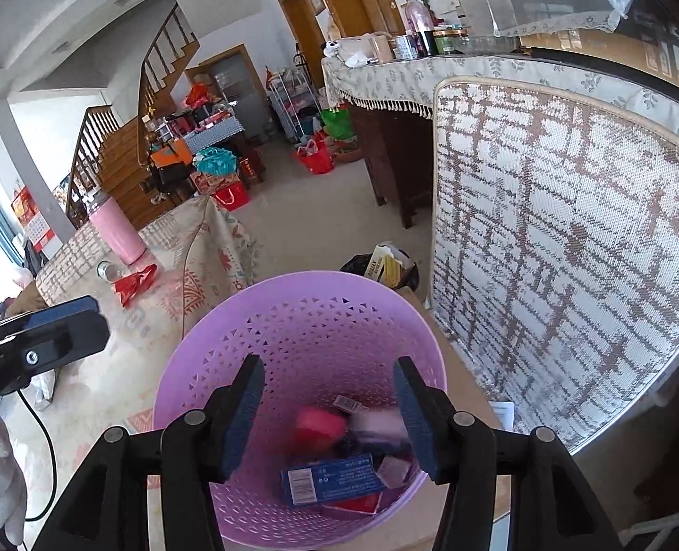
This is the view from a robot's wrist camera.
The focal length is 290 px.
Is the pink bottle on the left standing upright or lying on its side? Standing upright
Compare the point at (x=257, y=186) with the point at (x=447, y=425): which one is closer to the camera? the point at (x=447, y=425)
Tell me the distance between the point at (x=201, y=412) and the round perforated purple plastic basket at (x=314, y=338). 0.22 metres
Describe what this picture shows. A gripper is positioned over a purple perforated basket with small boxes and other items in it, in a cluttered room with a wooden staircase in the background.
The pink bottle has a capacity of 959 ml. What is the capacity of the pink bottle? 959 ml
How far away from the viewer does the round perforated purple plastic basket at (x=314, y=338) sit? 0.29 metres
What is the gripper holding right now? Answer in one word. Nothing
At what distance from the camera does the point at (x=155, y=149) appear? 2.21 metres
